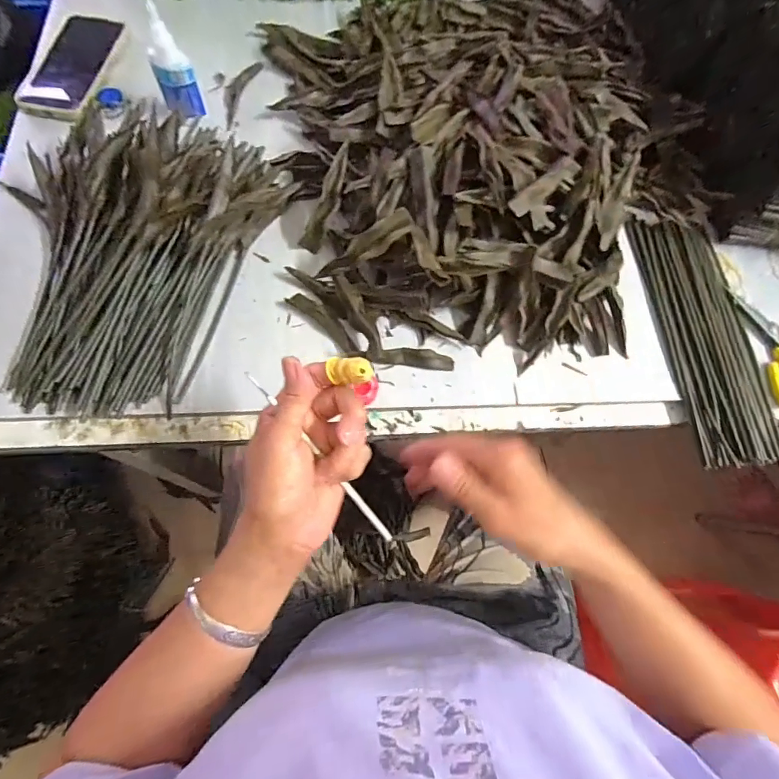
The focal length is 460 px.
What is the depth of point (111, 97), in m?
0.54
